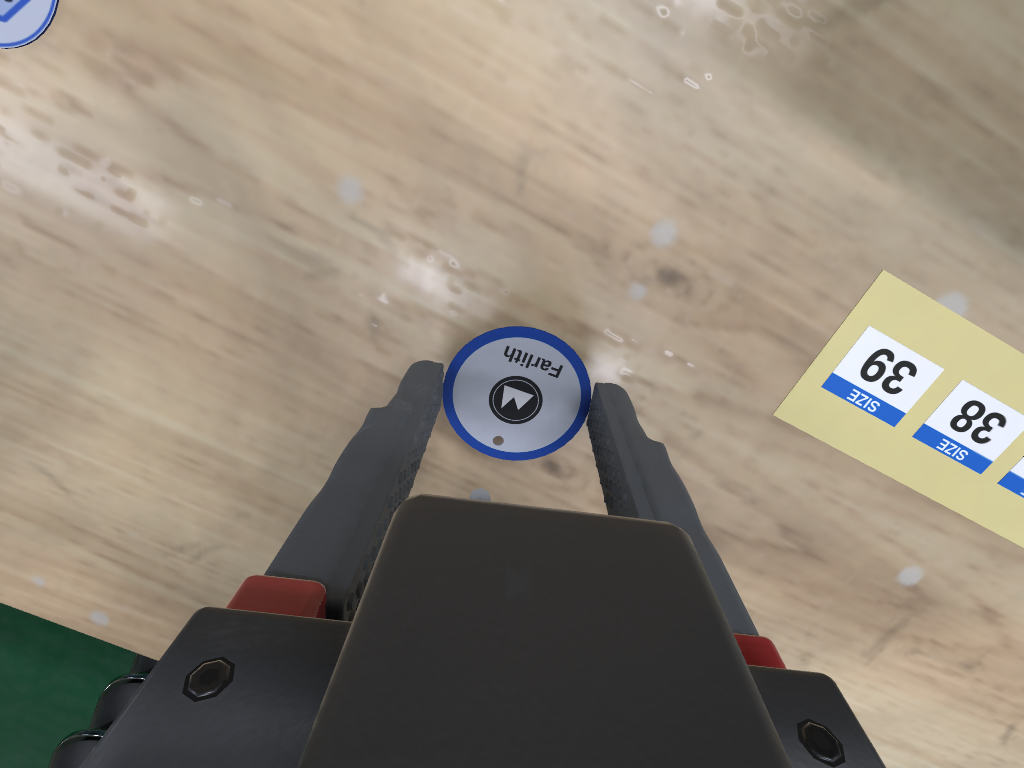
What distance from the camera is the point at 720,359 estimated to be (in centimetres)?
20.1

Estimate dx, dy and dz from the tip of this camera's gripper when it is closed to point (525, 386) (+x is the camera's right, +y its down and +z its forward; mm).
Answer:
(3, -3, -3)

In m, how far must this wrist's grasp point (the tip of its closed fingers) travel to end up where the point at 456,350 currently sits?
0.046

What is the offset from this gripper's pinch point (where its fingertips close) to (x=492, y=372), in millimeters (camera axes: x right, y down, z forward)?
(-8, -7, -5)

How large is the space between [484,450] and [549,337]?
0.163ft

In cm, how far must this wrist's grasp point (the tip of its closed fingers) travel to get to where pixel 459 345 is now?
4.5

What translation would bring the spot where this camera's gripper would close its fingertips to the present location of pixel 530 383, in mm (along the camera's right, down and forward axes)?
(5, -4, -3)

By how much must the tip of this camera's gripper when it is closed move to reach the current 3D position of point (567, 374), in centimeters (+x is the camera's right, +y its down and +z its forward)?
(1.7, -0.7, -0.5)

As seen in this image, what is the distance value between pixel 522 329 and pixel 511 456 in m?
0.050

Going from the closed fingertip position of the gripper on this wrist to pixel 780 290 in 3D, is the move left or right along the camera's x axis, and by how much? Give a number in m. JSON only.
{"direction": "right", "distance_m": 0.106}

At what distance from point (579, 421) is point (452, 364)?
5.0 centimetres

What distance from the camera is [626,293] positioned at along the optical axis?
0.634 feet

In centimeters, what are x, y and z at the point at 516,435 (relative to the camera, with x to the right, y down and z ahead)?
(0.2, 1.9, 17.4)

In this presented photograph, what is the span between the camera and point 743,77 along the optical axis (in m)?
0.168

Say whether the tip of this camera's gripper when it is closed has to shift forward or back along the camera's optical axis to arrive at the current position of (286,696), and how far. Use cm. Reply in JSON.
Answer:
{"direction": "back", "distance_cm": 11.8}

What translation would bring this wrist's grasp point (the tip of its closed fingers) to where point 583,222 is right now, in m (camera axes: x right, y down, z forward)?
(0.026, -0.066, 0.016)

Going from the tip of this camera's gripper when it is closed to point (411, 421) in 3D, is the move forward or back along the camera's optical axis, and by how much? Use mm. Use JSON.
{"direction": "back", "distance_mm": 43}

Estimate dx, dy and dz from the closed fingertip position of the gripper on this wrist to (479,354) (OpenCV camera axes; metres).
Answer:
(-0.013, -0.013, -0.008)

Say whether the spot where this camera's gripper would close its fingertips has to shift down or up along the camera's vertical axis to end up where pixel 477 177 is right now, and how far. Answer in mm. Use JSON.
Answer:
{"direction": "up", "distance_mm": 82}

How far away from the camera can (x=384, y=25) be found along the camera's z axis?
165mm
